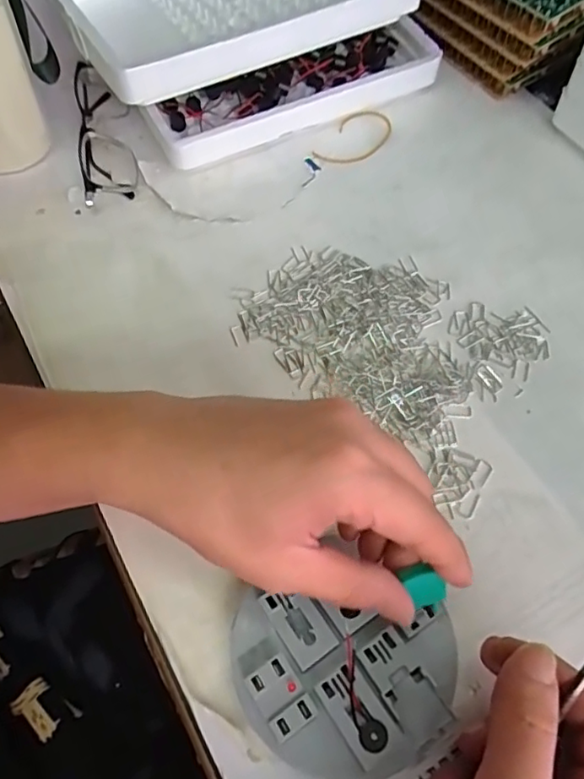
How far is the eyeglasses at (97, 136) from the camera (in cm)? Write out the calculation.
Endpoints: (85, 62), (106, 193)
Real size ≈ 10.1 cm
Apparent size = sqrt((106 - 85)^2 + (193 - 62)^2) = 133 px
Focal length ≈ 580 px
Depth = focal length * real size / apparent size = 580 * 10.1 / 133 = 44.0 cm
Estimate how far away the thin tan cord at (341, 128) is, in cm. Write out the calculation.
Endpoints: (379, 111), (330, 164)
Real size ≈ 5.7 cm
Apparent size = sqrt((379 - 330)^2 + (164 - 111)^2) = 72 px
Depth = focal length * real size / apparent size = 580 * 5.7 / 72 = 45.9 cm
